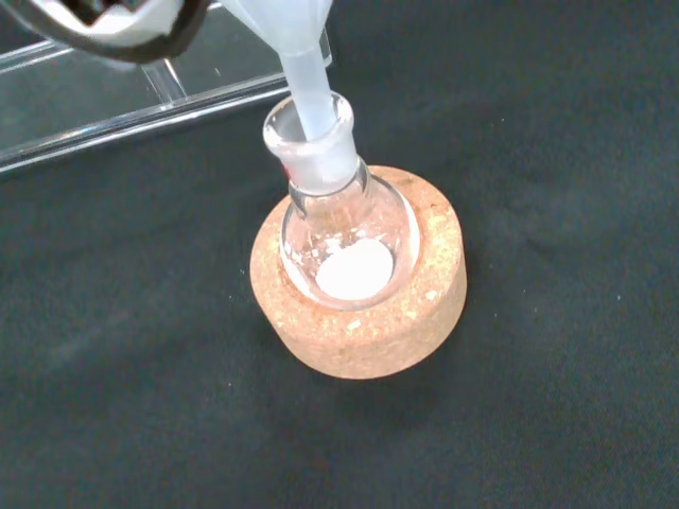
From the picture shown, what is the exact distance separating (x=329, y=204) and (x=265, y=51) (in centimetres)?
18.6

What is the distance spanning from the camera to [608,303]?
0.235 metres

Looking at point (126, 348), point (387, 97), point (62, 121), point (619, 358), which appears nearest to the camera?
point (619, 358)

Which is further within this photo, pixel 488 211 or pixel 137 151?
pixel 137 151

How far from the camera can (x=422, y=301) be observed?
0.718 ft

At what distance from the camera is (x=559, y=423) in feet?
0.705

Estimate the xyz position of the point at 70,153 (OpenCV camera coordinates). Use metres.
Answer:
(-0.145, -0.055, 0.349)

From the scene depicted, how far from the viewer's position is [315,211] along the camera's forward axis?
207mm

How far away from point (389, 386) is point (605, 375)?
2.88 inches

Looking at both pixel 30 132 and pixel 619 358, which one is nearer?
pixel 619 358

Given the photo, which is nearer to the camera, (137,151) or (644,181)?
(644,181)

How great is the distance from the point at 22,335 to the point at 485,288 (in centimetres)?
19.8

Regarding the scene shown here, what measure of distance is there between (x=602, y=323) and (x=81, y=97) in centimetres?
30.1

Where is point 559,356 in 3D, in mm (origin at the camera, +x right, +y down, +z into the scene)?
(76, 35, 228)

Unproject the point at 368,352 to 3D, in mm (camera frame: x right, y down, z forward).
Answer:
(9, 33, 221)

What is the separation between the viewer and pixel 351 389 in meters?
0.237

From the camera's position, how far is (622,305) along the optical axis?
23.3cm

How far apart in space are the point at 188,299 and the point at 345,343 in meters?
0.090

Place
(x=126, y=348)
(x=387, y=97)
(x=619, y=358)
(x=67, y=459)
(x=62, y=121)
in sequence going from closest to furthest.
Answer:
1. (x=619, y=358)
2. (x=67, y=459)
3. (x=126, y=348)
4. (x=387, y=97)
5. (x=62, y=121)

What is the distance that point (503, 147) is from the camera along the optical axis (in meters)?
0.287

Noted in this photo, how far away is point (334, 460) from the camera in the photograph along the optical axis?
0.735ft

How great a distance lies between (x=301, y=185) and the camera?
197mm

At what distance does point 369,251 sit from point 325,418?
63mm
